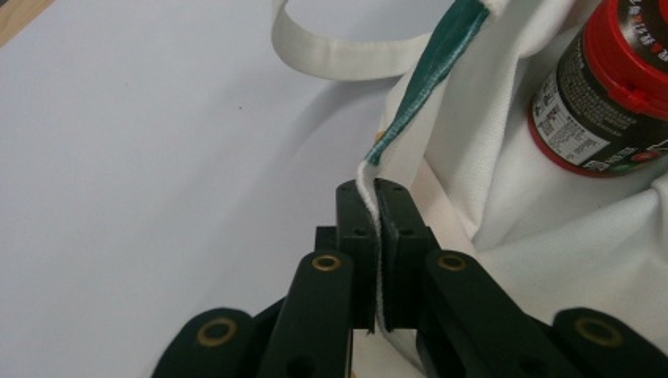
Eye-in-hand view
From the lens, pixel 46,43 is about 25.8 cm away.
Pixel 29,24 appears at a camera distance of 26.7 cm.
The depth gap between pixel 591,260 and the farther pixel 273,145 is 6.7 cm.
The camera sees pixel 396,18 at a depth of 22.2 cm.
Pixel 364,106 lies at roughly 20.5 cm from the camera.
